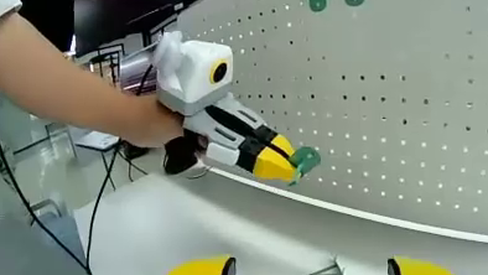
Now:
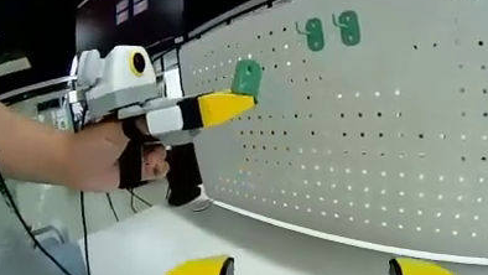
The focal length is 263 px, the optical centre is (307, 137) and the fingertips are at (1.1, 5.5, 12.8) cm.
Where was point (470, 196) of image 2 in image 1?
[473, 168]
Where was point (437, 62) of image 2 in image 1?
[444, 26]
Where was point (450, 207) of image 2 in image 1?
[452, 179]
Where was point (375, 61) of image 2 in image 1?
[380, 22]
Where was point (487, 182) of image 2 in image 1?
out of view
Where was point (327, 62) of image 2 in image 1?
[329, 23]
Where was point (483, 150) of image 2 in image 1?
out of view
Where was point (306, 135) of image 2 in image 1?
[305, 99]
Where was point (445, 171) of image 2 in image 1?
[448, 141]
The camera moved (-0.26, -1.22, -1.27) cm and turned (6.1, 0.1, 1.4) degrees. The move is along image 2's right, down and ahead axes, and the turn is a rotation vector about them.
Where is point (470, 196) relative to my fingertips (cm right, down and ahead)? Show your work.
Match in image 1: (473, 168)
Lens distortion: too large to triangulate
Depth by eye ≈ 26.8 cm
Right of the camera ≈ 19.6 cm
Down from the camera ≈ 7.1 cm
Offset = (right, down, depth) − fingertips = (19.6, 7.1, 26.8) − (1.1, 5.5, 12.8) = (18.5, 1.6, 14.0) cm
If I closed now, would that point be between the fingertips? no
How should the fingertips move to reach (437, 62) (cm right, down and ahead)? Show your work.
Match in image 1: (444, 26)
Lens distortion: too large to triangulate
Depth by eye ≈ 25.6 cm
Right of the camera ≈ 14.4 cm
Down from the camera ≈ -8.3 cm
Offset = (right, down, depth) − fingertips = (14.4, -8.3, 25.6) − (1.1, 5.5, 12.8) = (13.3, -13.8, 12.8) cm
If I closed now, would that point be between the fingertips? no
